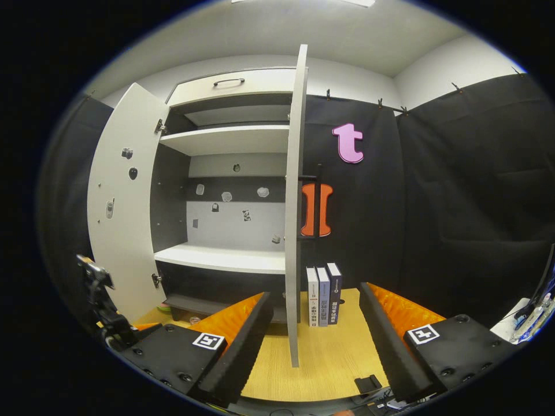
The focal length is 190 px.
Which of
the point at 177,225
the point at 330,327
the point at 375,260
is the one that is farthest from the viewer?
the point at 375,260

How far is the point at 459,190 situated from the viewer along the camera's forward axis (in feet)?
1.745

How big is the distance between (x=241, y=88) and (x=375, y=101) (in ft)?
3.381

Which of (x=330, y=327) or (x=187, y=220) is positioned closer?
(x=330, y=327)

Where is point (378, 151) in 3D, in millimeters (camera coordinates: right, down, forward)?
(550, -366, 867)

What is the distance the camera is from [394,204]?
0.848 metres

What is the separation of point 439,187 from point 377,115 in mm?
626

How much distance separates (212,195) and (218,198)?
1.21 inches

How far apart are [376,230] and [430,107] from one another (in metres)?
0.917

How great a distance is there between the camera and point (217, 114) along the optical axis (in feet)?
2.084

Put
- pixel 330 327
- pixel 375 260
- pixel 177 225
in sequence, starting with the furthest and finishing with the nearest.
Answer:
pixel 375 260 → pixel 177 225 → pixel 330 327

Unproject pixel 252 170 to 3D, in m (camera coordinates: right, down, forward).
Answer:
(-0.106, -0.171, 0.734)

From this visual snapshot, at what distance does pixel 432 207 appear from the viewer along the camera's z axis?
688mm

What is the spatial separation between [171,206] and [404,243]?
1175 mm

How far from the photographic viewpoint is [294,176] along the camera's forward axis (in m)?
0.222

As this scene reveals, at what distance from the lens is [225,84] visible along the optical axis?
0.491m

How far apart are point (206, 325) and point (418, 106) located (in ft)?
4.426

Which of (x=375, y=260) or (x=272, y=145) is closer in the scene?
(x=272, y=145)

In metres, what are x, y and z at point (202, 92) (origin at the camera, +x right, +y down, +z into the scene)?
(-0.296, -0.465, 0.498)

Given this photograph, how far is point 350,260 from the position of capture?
2.820ft

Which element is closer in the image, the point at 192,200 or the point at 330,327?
the point at 330,327

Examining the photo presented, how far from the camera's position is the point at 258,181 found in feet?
2.404

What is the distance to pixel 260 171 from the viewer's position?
733 millimetres
